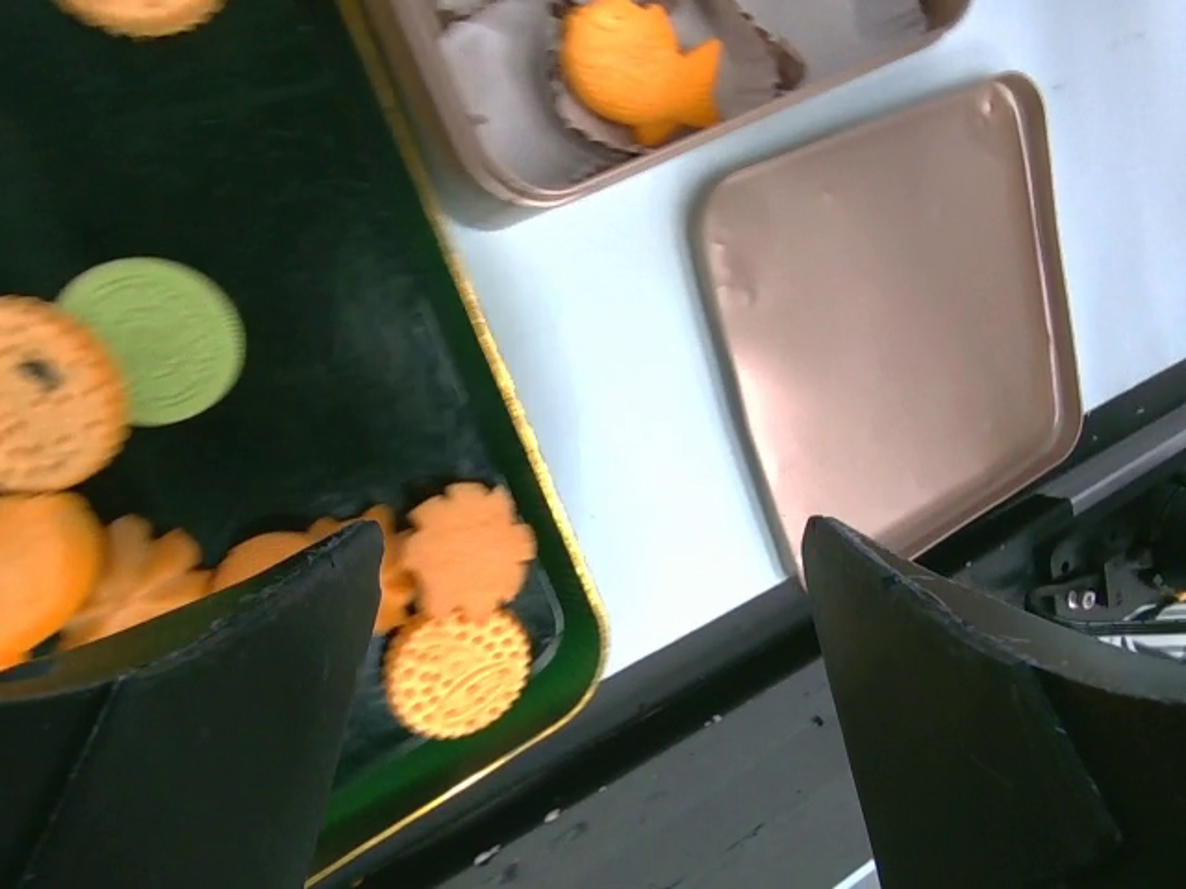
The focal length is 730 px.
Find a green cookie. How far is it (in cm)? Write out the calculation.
Pixel: (156, 339)
Opposite edges: (119, 259), (208, 407)
Apparent size = sqrt((208 - 119)^2 + (407 - 259)^2) = 173 px
True size: about 4.4 cm
Depth = focal length * true size / apparent size = 730 * 4.4 / 173 = 18.6 cm
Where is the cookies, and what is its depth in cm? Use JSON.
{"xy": [466, 545], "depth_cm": 23.2}
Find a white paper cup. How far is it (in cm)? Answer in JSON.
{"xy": [493, 86], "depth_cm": 22.6}
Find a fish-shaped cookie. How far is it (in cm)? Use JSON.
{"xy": [640, 65], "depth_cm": 22.7}
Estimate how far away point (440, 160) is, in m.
0.20
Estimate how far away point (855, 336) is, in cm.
30.8
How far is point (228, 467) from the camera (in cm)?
21.4
